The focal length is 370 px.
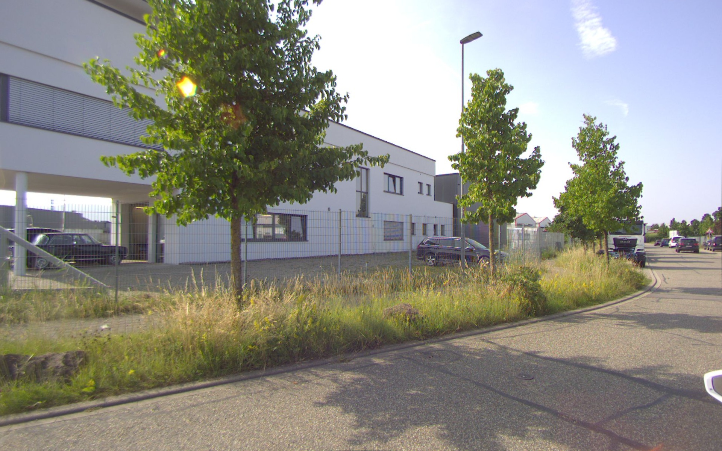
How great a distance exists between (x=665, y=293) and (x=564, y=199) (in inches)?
164

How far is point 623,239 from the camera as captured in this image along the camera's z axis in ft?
97.5

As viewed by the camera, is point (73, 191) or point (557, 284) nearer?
point (557, 284)

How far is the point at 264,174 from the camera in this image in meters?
4.75

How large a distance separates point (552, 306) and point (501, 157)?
10.9 feet

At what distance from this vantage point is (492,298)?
7.48 metres

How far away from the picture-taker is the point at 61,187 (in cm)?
1728

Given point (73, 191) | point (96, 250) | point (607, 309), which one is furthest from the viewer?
point (73, 191)

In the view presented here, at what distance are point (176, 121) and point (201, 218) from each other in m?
1.43

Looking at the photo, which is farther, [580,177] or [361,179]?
[361,179]

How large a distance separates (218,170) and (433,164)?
35709 millimetres

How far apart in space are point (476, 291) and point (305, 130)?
5.13 metres

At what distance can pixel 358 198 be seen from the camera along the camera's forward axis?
93.1ft

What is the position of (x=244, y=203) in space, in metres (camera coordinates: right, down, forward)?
(-1.46, -0.29, 4.55)

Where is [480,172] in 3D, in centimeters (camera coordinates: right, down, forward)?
(251, -115, 798)

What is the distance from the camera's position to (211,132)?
4.49 m

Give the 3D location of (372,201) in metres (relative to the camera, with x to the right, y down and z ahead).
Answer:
(0.70, -2.07, 29.57)

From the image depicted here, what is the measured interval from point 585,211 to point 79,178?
62.2 ft

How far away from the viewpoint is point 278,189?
4746 millimetres

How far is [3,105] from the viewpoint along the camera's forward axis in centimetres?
1233

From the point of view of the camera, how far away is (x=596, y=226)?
526 inches

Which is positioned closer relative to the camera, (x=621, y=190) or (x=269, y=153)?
(x=269, y=153)

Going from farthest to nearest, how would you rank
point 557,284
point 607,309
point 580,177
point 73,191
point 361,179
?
point 361,179
point 73,191
point 580,177
point 557,284
point 607,309
